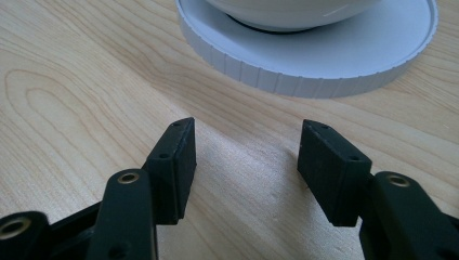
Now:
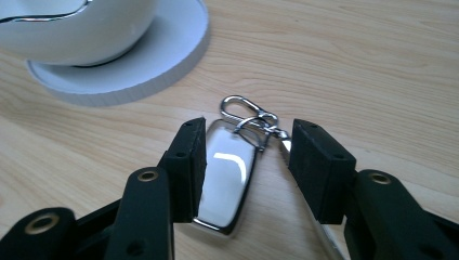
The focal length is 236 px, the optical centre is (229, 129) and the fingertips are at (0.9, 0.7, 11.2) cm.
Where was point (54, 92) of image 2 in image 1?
[212, 54]
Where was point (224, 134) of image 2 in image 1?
out of view
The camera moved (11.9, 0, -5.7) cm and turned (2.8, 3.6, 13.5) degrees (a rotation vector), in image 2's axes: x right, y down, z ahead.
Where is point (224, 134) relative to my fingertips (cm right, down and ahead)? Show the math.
Same point in image 1: out of view, so can't triangulate
Depth by eye ≈ 15.3 cm
Right of the camera = (x - centre x) · depth / focal length = (224 - 229) · 15.3 / 236 = -0.3 cm
Down from the camera = (y - centre y) · depth / focal length = (134 - 129) · 15.3 / 236 = 0.3 cm
From the fingertips = (right, down, depth) - fingertips = (-0.3, 0.3, 15.3) - (0.9, 0.7, 11.2) = (-1.2, -0.4, 4.1) cm
Would the fingertips close on that exact spot? no
